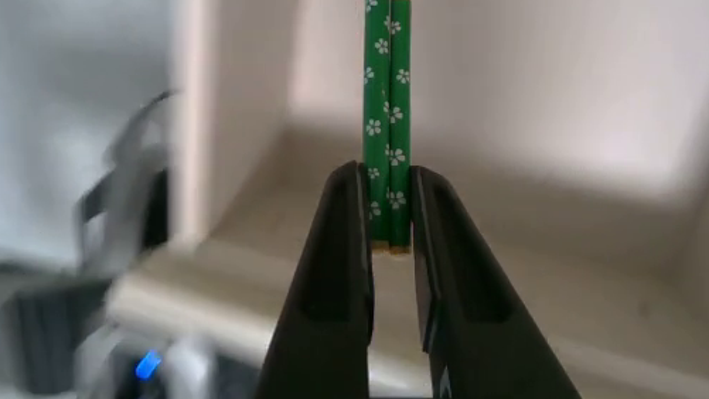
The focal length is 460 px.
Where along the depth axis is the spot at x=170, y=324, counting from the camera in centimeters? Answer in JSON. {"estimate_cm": 26.4}
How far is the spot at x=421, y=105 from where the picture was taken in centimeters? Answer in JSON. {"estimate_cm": 37.5}
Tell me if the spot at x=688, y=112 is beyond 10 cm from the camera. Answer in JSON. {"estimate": true}
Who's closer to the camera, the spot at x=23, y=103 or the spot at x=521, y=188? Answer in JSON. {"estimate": "spot at x=521, y=188"}
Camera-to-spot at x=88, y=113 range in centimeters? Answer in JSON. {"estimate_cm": 91.5}
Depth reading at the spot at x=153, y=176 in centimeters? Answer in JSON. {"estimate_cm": 64.1}
